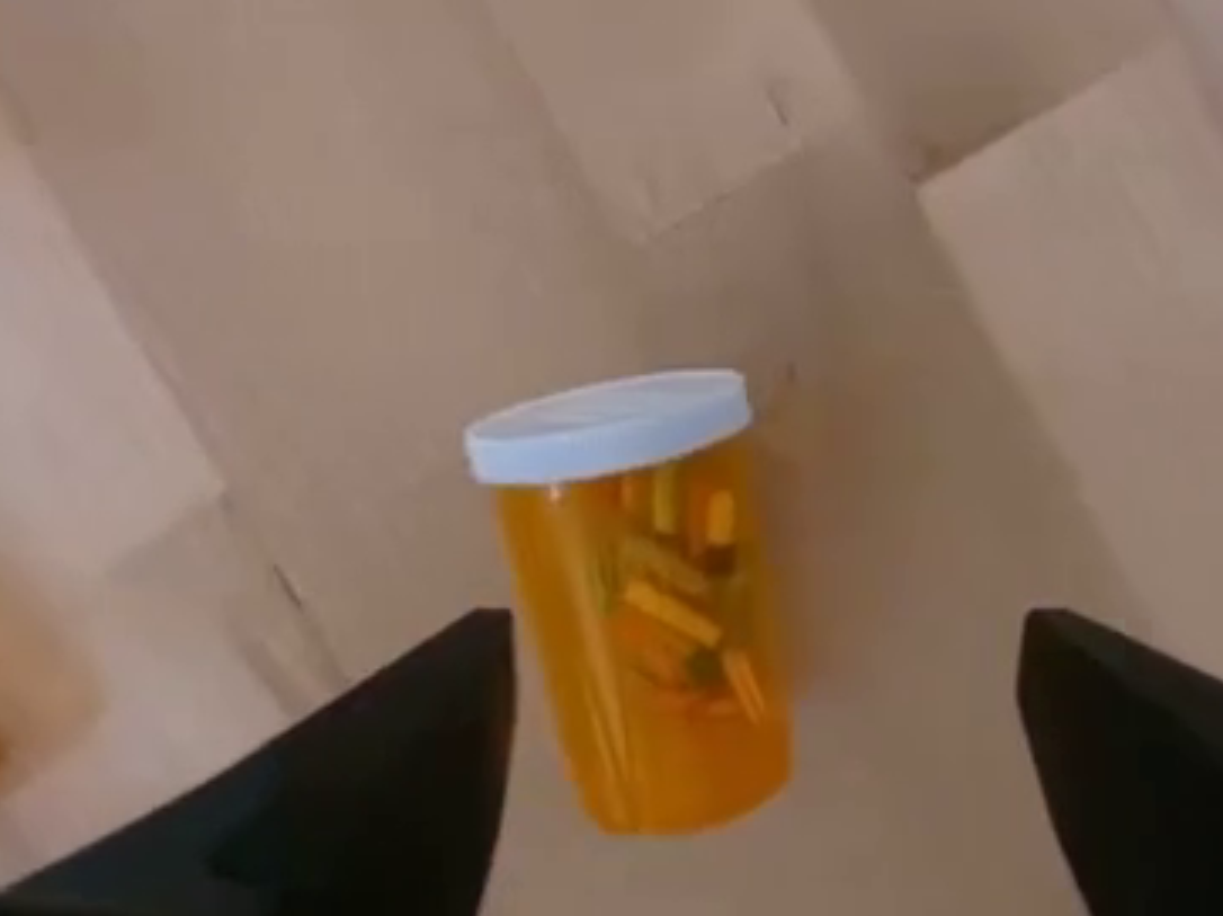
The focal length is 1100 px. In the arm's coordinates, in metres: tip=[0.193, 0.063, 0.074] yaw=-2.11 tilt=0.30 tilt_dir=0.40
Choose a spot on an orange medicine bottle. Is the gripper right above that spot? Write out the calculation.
Orange medicine bottle: pixel (636, 640)
Spot straight below the gripper: (874, 491)
Error right in the picture: about -0.029 m
Error up in the picture: about -0.014 m
Picture right, in the arm's axes = (cos(yaw), sin(yaw)) = (cos(-2.11), sin(-2.11)) = (-0.513, -0.858)
Picture up, in the arm's axes = (-sin(yaw), cos(yaw)) = (0.858, -0.513)
Move = error right * picture right + error up * picture up = -0.029 * (-0.513, -0.858) + (-0.014) * (0.858, -0.513) = (0.003, 0.032) m
Target = tip + move = (0.193, 0.063) + (0.003, 0.032) = (0.196, 0.095) m
Length of the move = sqrt(0.003^2 + 0.032^2) = 0.032 m
Lined up (within 0.02 m)? 0.032 >= 0.02, so no
